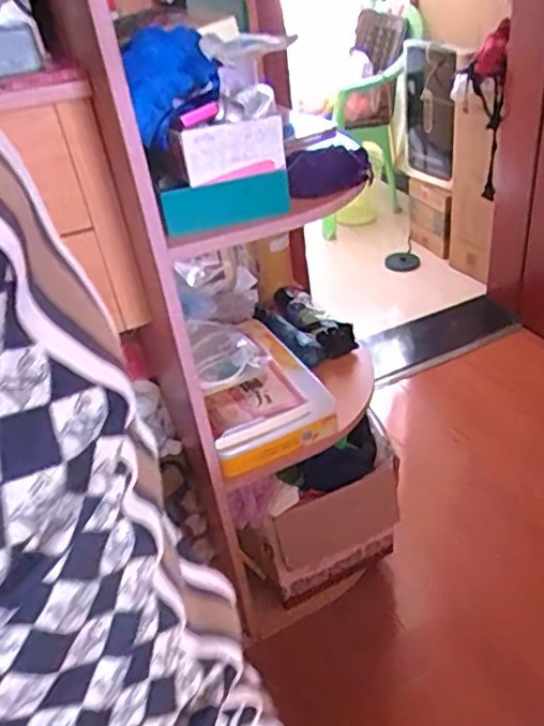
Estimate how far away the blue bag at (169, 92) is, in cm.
78.3
